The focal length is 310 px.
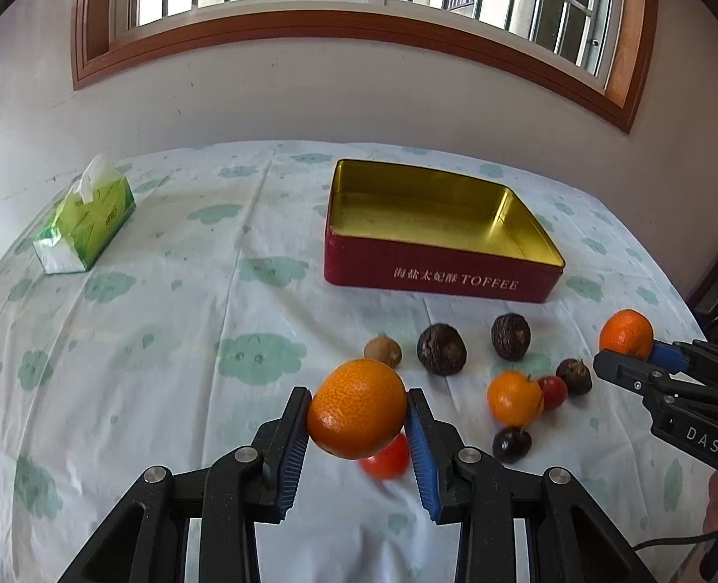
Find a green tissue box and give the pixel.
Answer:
[84, 223]

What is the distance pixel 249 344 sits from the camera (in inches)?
8.52

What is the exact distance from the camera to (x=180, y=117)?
55.6 centimetres

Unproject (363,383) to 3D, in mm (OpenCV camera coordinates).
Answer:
(2, 32, 104)

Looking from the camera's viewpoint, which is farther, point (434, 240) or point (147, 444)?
point (434, 240)

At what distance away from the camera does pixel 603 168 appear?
678 mm

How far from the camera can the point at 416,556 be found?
0.406 ft

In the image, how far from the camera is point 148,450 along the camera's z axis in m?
0.15

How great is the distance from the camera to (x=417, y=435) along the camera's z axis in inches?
3.66

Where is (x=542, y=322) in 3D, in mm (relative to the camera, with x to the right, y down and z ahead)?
(182, 28, 267)

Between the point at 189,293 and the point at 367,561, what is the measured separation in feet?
0.81

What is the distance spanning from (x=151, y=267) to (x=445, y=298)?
28.9 cm

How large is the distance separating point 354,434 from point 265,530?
0.338ft

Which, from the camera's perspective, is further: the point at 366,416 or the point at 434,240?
the point at 434,240

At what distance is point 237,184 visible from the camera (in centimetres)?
39.4

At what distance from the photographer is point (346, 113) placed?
0.61 m

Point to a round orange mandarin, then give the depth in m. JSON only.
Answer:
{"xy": [357, 408], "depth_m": 0.098}

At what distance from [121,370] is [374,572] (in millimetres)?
225

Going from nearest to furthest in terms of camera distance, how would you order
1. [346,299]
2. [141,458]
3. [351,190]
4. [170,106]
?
[141,458]
[346,299]
[351,190]
[170,106]
